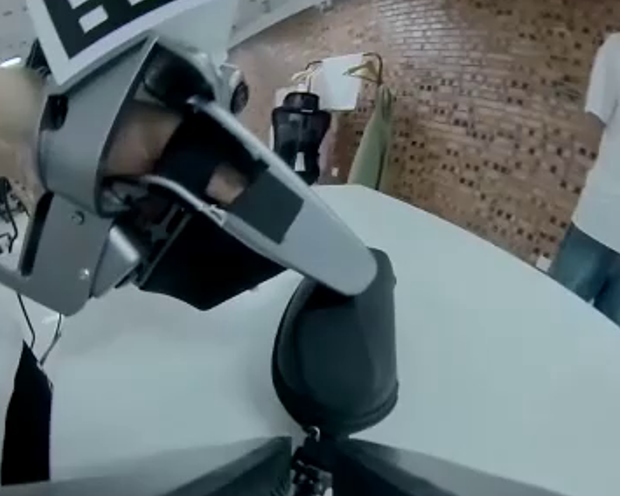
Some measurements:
distance camera point [250, 400]
Round it. Say it as you would aloud.
Answer: six inches
distance camera point [432, 430]
Round it. Say it as you would aloud.
Answer: five inches
distance camera point [413, 262]
Round it. Say it as you would aloud.
Answer: thirteen inches
distance camera point [428, 192]
Round it. Say it as you would aloud.
Answer: eighty-seven inches
